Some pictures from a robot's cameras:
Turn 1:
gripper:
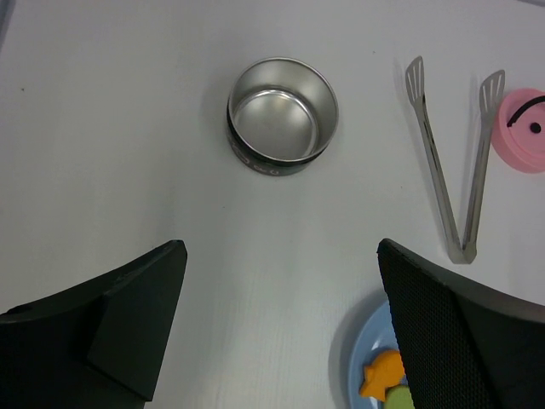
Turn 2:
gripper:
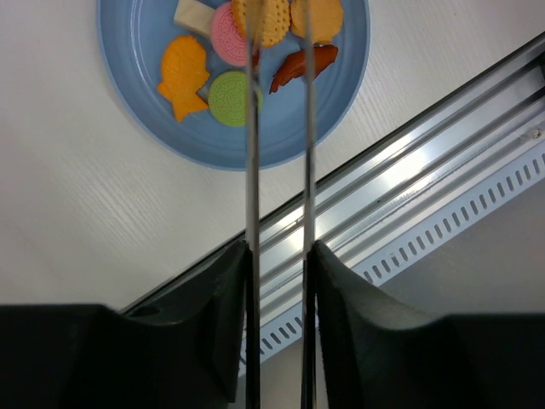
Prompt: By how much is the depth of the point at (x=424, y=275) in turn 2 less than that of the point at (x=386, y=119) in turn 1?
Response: 7.8 cm

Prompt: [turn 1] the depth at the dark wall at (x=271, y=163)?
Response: 34.6 cm

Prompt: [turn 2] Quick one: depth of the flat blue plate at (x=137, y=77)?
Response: 25.1 cm

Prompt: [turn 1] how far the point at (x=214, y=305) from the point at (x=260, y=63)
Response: 26.5 cm

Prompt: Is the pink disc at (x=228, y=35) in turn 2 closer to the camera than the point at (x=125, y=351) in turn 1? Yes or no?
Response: No

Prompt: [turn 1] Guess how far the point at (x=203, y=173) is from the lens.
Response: 38.5 cm

